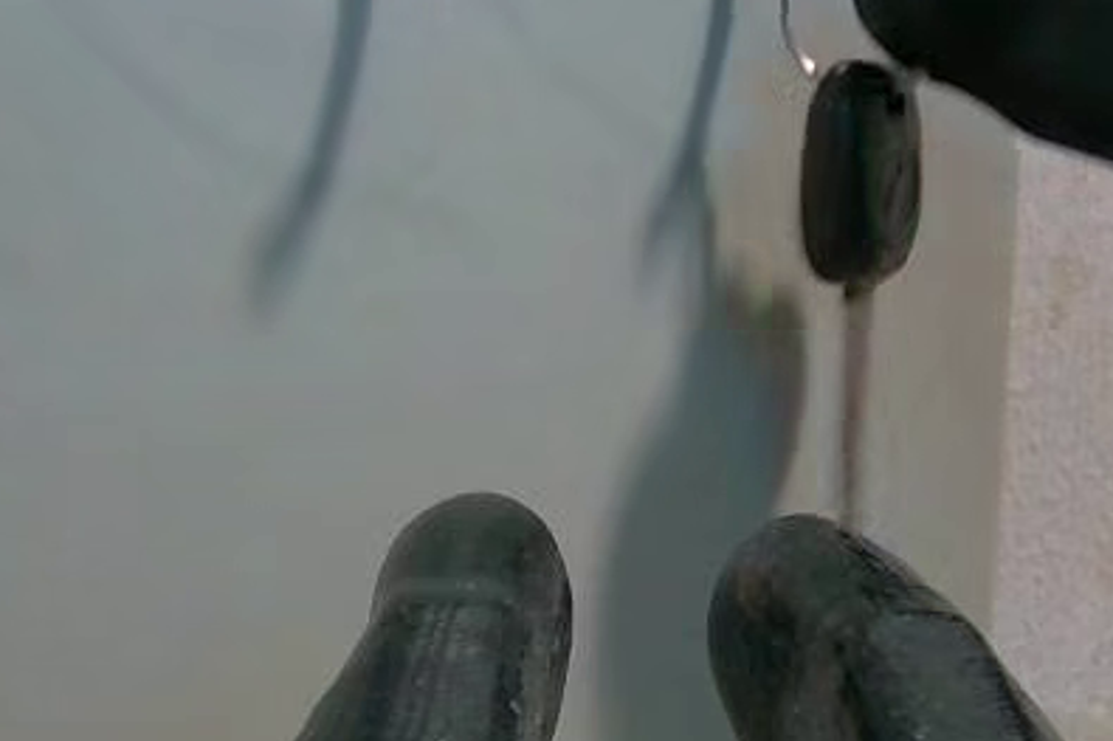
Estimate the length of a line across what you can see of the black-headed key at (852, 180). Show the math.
Physical size ≈ 1.8 cm
Edges: (801, 180), (919, 180)
Size in the image = 919 − 801 = 118 px
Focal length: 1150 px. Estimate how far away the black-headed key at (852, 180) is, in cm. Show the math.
Depth = focal length × physical size ÷ size in the image = 1150 × 1.8 ÷ 118 = 17.5 cm
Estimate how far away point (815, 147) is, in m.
0.17
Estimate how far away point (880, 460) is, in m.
0.22
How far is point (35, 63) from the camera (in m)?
0.14
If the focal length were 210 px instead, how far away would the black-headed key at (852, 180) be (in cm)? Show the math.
Depth = focal length × physical size ÷ size in the image = 210 × 1.8 ÷ 118 = 3.2 cm
